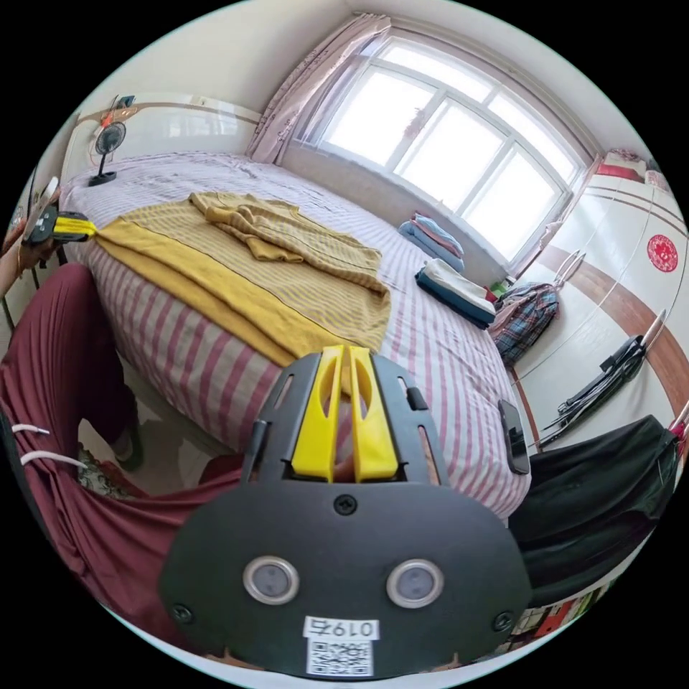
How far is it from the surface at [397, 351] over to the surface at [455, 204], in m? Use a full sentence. As the crow flies, the surface at [397, 351] to the surface at [455, 204] is 2.49 metres.
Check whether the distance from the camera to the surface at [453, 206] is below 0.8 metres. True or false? false
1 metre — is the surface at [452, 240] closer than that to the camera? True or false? false
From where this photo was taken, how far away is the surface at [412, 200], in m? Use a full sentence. The distance from the camera to the surface at [412, 200] is 1.74 metres.
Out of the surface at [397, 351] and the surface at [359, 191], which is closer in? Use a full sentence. In the depth comparison of the surface at [397, 351] and the surface at [359, 191], the closer one is the surface at [397, 351].
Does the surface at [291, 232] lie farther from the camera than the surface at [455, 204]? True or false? false
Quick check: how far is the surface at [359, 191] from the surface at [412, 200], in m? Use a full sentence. From the surface at [359, 191] to the surface at [412, 200] it is 0.57 metres.
